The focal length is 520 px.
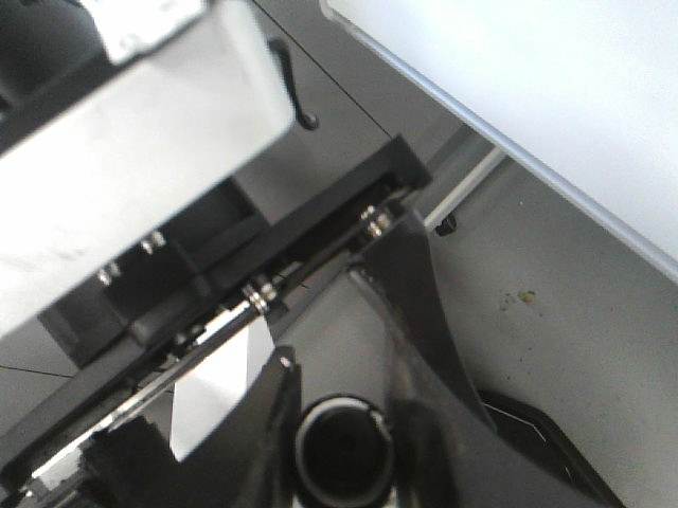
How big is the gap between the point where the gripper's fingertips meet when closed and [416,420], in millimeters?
33

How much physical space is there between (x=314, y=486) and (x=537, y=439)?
3.123 feet

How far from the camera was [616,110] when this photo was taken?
36.5 centimetres

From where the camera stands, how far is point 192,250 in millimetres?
139

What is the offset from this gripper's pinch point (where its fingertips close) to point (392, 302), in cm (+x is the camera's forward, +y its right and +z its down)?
(4.4, 1.5, -1.3)

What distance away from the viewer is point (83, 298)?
13.7 centimetres

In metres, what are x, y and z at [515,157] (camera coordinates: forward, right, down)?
(0.494, 0.169, -0.080)

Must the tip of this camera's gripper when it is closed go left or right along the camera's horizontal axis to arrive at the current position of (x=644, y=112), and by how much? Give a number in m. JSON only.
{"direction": "right", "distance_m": 0.199}

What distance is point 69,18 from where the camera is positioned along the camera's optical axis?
0.150 meters

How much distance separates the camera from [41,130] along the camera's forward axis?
76mm

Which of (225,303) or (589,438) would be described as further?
(589,438)

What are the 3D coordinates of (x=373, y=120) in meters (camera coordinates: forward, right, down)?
(1.044, 0.076, -0.244)

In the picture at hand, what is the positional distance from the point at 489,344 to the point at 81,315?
3.414 feet

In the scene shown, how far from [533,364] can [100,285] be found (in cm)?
101.9

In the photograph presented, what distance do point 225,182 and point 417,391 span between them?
8.9cm

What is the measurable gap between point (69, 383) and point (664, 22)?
34.8cm

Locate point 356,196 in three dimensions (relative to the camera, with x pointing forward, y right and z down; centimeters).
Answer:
(16.3, 0.7, -1.4)

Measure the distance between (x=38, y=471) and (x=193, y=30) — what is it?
0.144m

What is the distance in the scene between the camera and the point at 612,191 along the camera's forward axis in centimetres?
40.4

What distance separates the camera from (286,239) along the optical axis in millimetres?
149

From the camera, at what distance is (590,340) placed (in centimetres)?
97.5

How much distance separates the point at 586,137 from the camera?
40.3 cm

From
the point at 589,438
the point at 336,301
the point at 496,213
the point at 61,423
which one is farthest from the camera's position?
the point at 336,301

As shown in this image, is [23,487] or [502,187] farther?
[502,187]

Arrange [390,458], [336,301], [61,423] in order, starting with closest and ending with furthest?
[390,458] → [61,423] → [336,301]

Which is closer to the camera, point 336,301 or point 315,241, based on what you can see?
point 315,241

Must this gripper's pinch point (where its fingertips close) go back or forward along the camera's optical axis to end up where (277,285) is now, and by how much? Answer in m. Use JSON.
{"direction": "forward", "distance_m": 0.034}
